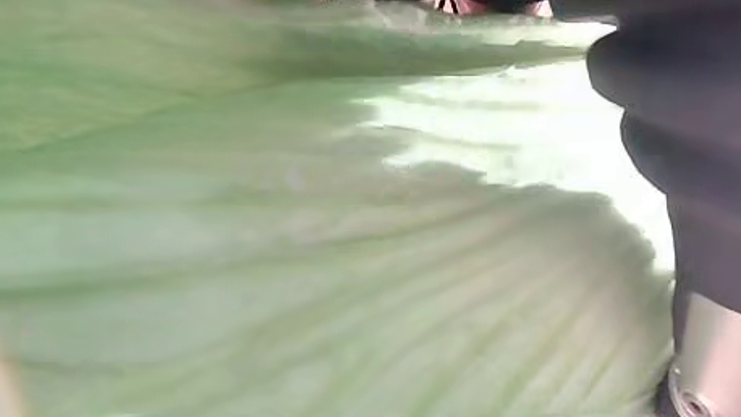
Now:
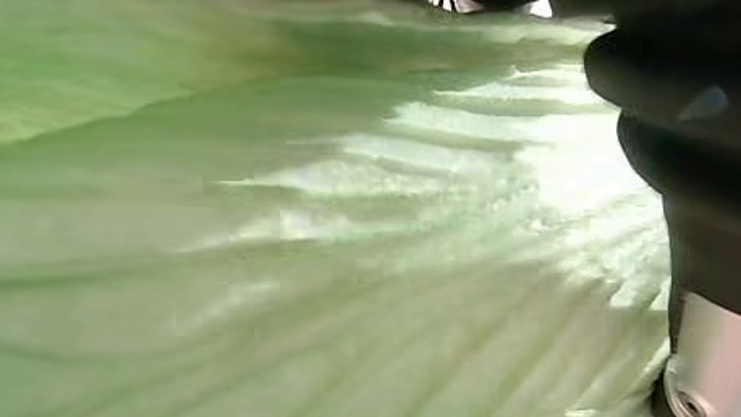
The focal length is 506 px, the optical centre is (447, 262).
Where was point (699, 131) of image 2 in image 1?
on the gripper
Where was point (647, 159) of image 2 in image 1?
on the gripper
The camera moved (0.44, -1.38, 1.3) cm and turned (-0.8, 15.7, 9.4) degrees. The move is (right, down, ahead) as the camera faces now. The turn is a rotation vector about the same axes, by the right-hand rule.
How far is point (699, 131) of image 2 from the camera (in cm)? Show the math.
Same point in image 1: it moves with the camera, so can't triangulate
Estimated depth ~ 5.5 cm
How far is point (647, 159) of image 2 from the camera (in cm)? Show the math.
Same point in image 1: it moves with the camera, so can't triangulate
Estimated depth ~ 7.0 cm
